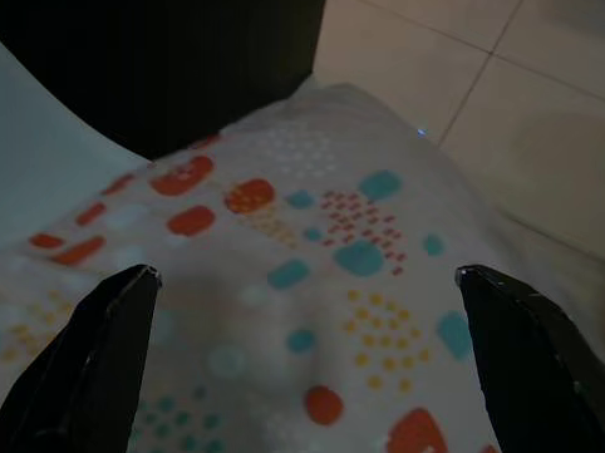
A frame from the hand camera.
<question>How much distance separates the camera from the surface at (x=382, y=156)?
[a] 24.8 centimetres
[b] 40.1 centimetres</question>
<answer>[b]</answer>
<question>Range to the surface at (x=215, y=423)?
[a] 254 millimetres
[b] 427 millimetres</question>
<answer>[a]</answer>
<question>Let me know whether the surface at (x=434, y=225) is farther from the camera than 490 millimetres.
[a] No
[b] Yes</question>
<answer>[a]</answer>
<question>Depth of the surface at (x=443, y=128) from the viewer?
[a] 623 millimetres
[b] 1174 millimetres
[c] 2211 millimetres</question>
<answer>[b]</answer>
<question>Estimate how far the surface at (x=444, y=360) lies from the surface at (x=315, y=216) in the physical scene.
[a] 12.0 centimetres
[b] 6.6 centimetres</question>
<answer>[a]</answer>
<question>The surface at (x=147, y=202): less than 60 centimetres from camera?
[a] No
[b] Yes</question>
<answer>[b]</answer>
